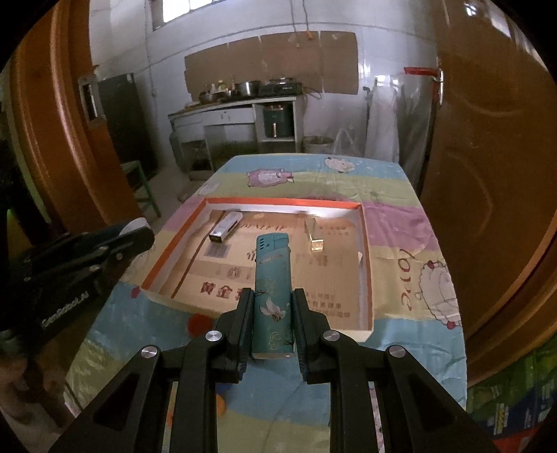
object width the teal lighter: 2 centimeters
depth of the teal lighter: 13 centimeters
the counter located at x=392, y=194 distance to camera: 43 centimeters
